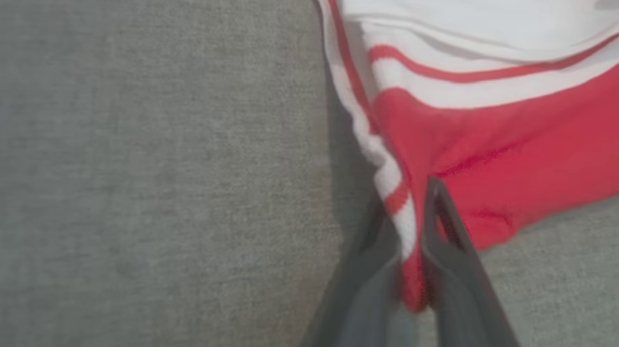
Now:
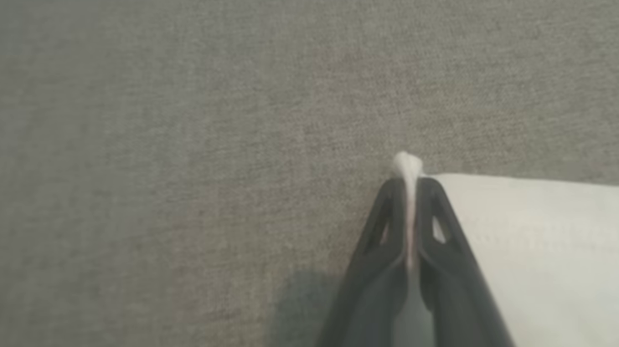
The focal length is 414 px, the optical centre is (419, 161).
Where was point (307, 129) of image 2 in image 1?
out of view
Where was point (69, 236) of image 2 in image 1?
out of view
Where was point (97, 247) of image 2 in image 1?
out of view
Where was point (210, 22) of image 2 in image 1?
out of view
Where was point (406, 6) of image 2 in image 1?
out of view
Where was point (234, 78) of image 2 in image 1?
out of view
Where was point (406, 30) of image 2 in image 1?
out of view
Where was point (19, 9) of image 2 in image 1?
out of view
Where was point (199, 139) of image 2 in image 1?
out of view
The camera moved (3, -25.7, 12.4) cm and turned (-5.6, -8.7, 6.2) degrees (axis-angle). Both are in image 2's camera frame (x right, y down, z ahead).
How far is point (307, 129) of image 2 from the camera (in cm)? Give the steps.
Same point in image 1: out of view, so can't triangulate
Estimated depth ≈ 10.8 cm
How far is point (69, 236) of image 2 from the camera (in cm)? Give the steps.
Same point in image 1: out of view, so can't triangulate
Estimated depth ≈ 8.8 cm
